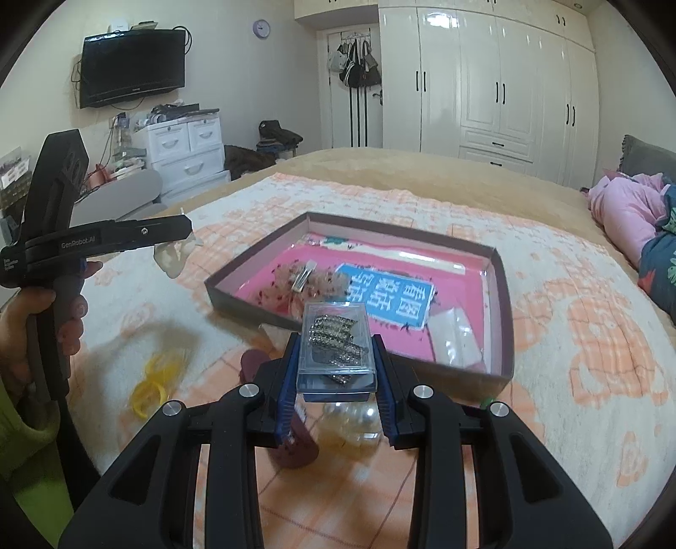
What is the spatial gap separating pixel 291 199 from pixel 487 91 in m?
2.46

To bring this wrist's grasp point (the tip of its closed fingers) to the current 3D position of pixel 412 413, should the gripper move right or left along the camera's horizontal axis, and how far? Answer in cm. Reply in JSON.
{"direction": "right", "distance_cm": 2.2}

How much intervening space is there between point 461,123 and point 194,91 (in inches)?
93.08

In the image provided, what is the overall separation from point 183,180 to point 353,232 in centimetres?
136.7

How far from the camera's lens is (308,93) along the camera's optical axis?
262.3 centimetres

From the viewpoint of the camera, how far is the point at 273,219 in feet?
1.60

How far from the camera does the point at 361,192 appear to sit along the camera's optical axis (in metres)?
0.61

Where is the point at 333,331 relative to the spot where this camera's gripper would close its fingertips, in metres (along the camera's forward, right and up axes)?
(-0.018, -0.002, 0.013)

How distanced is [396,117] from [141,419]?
2826mm

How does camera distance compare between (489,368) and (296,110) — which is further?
(296,110)

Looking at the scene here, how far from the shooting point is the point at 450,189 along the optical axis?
0.69 m

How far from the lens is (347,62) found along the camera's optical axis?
238.6 centimetres

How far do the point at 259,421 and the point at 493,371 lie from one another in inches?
7.99

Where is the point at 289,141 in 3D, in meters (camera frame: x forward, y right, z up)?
(2.151, -0.430, 1.268)

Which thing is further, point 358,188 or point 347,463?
point 358,188

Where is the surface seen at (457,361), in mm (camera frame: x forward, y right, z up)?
(194, 103, -71)

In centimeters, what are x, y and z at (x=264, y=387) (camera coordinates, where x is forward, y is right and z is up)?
(7.8, -2.3, -3.6)

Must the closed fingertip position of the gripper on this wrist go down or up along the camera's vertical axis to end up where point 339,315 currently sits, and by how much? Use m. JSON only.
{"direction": "up", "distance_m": 0.019}

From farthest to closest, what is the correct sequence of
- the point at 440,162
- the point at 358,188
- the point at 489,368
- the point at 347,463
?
the point at 440,162 → the point at 358,188 → the point at 489,368 → the point at 347,463

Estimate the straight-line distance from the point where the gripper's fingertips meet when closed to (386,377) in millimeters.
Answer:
48

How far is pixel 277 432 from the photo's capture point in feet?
0.20

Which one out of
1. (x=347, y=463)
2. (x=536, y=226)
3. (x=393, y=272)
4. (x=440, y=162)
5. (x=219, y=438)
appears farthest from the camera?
(x=440, y=162)

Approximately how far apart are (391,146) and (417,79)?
2.672ft

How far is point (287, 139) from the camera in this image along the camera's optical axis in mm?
2151

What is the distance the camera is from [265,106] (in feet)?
6.87

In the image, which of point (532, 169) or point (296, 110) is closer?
point (532, 169)

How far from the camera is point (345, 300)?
0.28 metres
